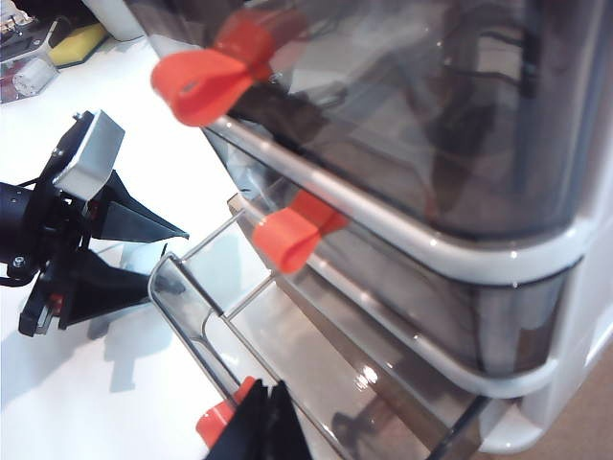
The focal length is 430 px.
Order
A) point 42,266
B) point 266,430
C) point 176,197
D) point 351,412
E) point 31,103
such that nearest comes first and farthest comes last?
point 266,430, point 351,412, point 42,266, point 176,197, point 31,103

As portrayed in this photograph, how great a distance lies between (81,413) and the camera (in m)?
0.313

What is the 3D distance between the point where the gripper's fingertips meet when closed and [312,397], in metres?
0.186

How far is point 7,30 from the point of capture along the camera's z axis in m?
0.887

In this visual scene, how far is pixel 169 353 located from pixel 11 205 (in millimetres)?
144

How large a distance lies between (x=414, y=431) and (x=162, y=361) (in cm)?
18.6

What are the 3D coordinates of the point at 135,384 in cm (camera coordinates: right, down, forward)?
(-12.7, 11.3, 31.6)

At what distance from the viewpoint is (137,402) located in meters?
0.305

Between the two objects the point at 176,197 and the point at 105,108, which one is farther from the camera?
the point at 105,108

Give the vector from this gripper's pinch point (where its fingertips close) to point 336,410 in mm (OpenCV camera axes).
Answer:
(24, 71, 163)

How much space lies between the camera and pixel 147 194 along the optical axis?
1.544 ft

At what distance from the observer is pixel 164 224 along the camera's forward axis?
382 mm

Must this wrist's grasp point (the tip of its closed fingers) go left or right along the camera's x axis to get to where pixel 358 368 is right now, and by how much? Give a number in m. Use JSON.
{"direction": "right", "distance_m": 0.038}

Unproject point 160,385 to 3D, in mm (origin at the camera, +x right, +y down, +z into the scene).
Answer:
(-107, 111, 309)

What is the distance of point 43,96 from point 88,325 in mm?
579

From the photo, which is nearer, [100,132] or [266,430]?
[266,430]

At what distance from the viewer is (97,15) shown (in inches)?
31.77

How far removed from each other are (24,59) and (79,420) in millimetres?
780

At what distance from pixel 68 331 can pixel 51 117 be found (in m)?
0.461

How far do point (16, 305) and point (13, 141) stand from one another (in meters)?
0.380

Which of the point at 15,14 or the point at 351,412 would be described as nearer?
the point at 351,412

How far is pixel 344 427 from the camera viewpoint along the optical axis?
25.1cm

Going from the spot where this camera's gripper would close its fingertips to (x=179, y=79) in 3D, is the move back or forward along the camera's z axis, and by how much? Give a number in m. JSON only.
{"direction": "back", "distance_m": 0.023}

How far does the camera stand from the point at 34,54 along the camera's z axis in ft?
2.673

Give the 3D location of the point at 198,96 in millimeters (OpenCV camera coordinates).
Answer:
(-19, -22, 72)

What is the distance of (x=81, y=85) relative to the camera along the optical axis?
74.3 centimetres

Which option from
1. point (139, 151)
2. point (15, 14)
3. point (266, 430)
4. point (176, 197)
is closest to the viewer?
point (266, 430)
